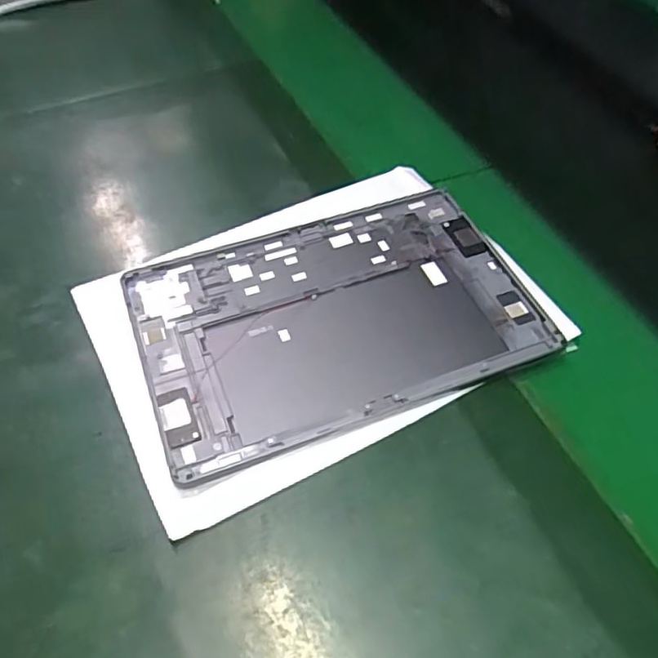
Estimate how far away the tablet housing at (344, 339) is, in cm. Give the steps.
Edge pixels: (148, 391), (505, 261)
Real size ≈ 25.8 cm
Apparent size = sqrt((505 - 148)^2 + (391 - 261)^2) = 380 px
Focal length ≈ 610 px
Depth = focal length * real size / apparent size = 610 * 25.8 / 380 = 41.4 cm
